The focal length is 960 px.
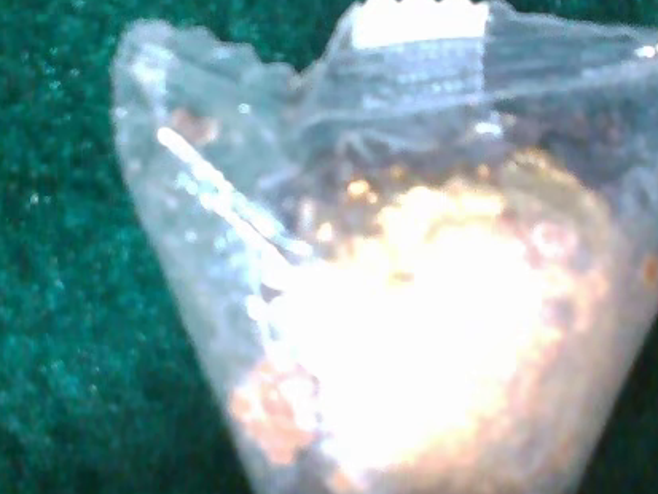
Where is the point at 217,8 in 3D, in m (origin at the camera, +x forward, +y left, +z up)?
(0.100, 0.011, 0.024)

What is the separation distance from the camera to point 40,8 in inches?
3.97

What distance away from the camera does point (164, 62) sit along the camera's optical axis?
3.98 inches

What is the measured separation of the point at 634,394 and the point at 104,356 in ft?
0.21

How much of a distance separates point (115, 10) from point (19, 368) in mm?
46

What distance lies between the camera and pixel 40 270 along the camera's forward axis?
0.11m

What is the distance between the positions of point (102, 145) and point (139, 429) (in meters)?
0.04

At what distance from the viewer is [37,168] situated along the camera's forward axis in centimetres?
10.8

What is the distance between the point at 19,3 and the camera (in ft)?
0.33

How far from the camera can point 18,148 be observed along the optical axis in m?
0.11

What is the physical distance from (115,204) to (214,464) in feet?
0.12

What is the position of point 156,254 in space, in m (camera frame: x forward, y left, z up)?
(0.107, 0.019, -0.001)

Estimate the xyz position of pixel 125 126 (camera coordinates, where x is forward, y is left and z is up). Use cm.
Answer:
(10.4, 2.2, 1.3)

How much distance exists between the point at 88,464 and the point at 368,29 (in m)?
0.07

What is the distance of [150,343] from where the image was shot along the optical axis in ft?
0.39

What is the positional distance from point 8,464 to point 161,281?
0.110ft

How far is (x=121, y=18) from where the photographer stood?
101 mm

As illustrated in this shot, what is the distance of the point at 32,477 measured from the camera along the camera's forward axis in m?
0.13
